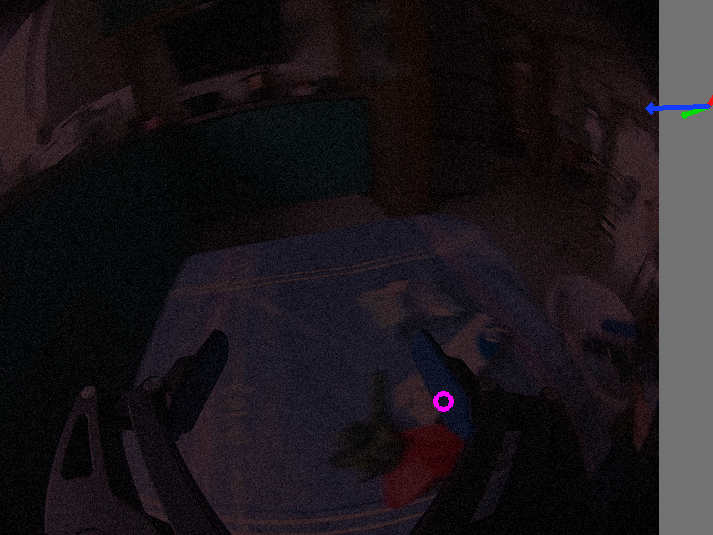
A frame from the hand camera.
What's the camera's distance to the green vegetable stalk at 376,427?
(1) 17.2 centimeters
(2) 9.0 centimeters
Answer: 1
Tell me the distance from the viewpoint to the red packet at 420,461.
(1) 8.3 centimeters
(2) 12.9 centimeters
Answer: 2
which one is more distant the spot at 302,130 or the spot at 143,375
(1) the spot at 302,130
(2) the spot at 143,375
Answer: 1
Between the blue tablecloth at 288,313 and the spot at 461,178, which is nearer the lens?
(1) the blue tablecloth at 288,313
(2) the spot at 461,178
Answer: 1
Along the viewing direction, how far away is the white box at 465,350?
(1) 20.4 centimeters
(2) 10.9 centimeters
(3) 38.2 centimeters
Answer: 1
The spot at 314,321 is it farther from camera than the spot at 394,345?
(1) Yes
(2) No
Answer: 1
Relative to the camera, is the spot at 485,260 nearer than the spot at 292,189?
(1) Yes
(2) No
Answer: 1
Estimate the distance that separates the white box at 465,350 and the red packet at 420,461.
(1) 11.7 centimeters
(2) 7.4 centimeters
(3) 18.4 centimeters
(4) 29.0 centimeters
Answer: 1
